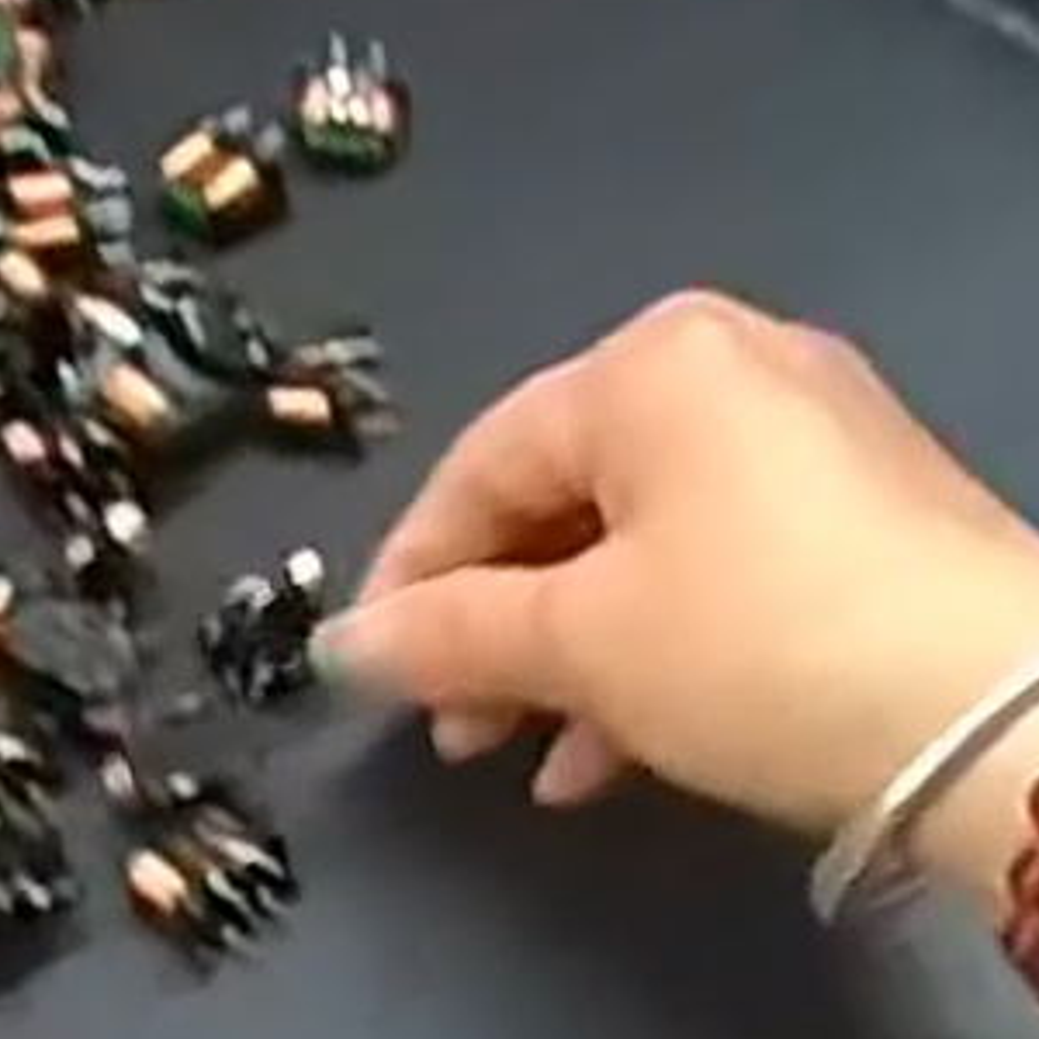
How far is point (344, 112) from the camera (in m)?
0.511
